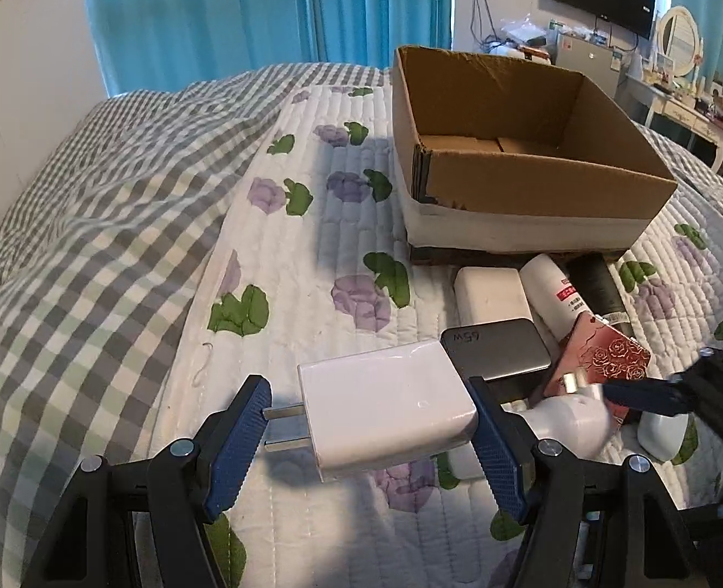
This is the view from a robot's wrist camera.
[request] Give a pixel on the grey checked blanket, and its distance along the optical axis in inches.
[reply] 78,249, 4.8in
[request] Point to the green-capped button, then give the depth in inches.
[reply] Not visible
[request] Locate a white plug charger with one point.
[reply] 386,409
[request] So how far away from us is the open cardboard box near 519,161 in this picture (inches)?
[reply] About 6.4in
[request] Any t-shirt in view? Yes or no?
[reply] No
